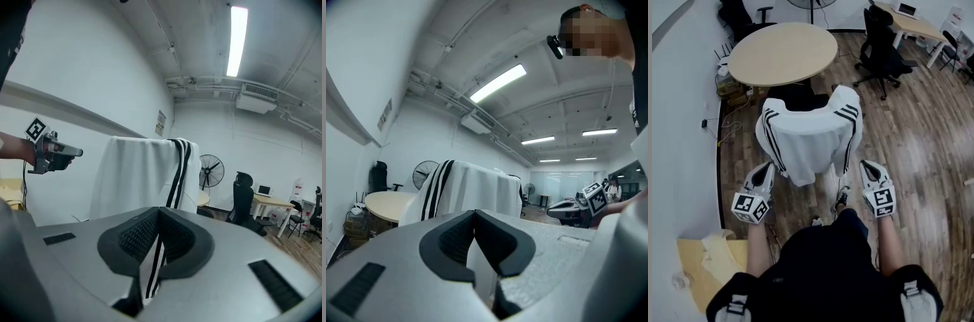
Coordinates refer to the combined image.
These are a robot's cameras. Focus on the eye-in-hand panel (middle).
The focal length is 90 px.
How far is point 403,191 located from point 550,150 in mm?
7528

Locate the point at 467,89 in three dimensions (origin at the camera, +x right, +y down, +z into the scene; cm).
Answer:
(-45.1, -178.1, 199.8)

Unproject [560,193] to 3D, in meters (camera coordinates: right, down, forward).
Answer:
(4.962, 2.125, 5.435)

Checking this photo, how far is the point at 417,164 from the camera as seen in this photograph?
6.775 feet

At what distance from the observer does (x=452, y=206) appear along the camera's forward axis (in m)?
0.177

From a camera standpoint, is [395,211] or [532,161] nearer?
[395,211]

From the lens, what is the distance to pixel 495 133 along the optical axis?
376.8 cm

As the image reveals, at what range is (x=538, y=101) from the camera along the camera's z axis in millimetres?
2432

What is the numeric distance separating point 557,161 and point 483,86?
23.179 feet

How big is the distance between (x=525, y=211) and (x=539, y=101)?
14.688 feet

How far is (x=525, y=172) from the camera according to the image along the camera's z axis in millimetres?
7435

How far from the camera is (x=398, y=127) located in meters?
1.691

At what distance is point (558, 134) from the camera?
408.2 cm

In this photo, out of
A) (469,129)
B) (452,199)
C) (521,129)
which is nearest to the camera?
(452,199)

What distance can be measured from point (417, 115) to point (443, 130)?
87.0 centimetres

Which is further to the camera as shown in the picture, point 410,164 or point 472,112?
point 472,112

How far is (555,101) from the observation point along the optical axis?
2.208m
